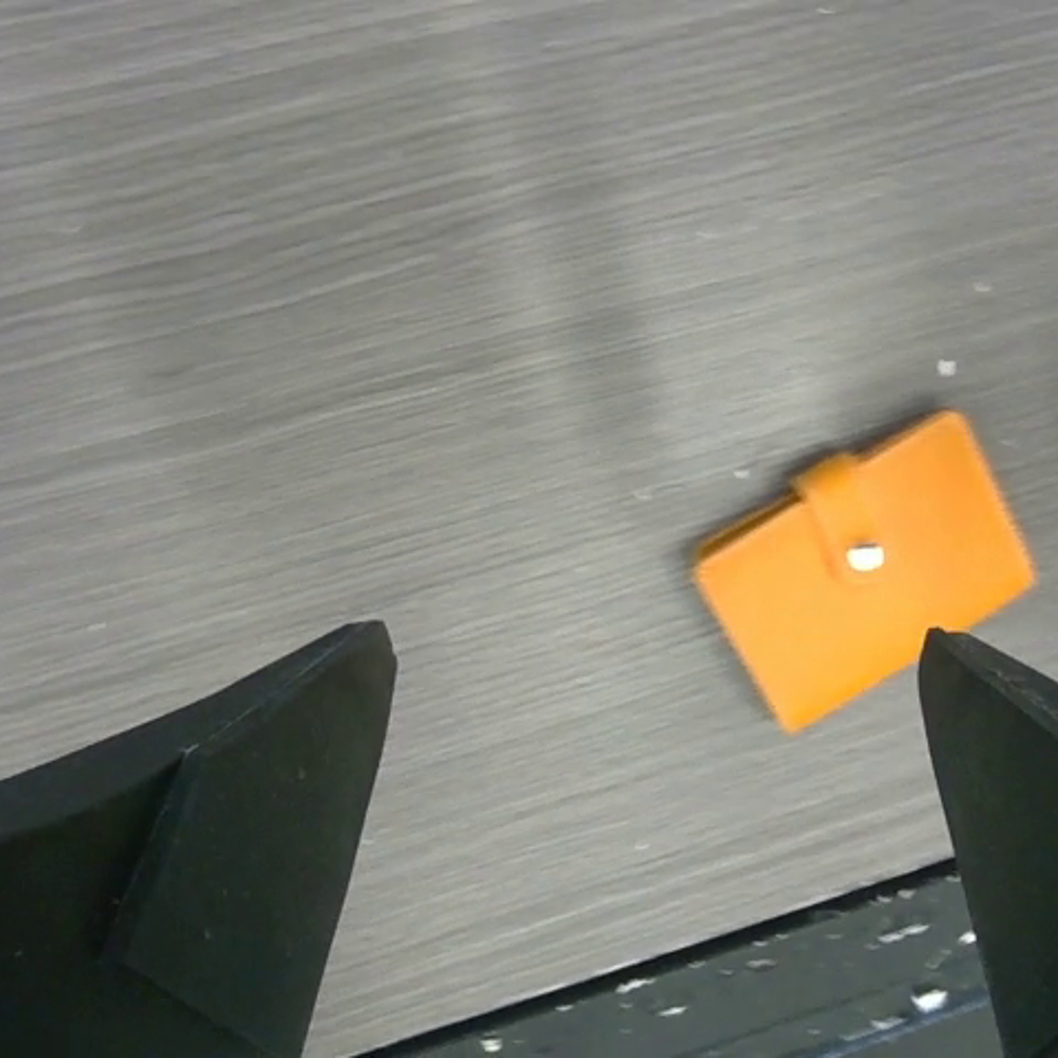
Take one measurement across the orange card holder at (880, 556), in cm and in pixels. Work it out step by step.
Actual size ~ 10.4 cm
Opposite edges: (733, 643), (995, 485)
Size in pixels = sqrt((995 - 733)**2 + (643 - 485)**2) = 306 px
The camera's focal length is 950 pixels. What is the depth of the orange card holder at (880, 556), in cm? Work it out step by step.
Depth = focal length * actual size / size in pixels = 950 * 10.4 / 306 = 32.3 cm
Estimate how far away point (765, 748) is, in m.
0.35
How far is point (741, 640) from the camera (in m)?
0.32
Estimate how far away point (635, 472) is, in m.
0.32
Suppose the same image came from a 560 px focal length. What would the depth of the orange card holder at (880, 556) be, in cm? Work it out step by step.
Depth = focal length * actual size / size in pixels = 560 * 10.4 / 306 = 19.0 cm
